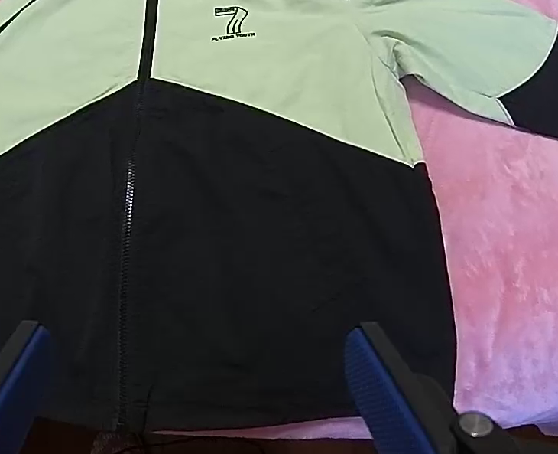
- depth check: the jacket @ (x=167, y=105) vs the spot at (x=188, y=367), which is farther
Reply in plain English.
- The jacket @ (x=167, y=105) sits farther back.
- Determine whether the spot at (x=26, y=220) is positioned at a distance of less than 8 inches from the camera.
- No
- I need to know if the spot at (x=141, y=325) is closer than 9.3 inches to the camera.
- No
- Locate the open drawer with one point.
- I can't find the open drawer in this picture.
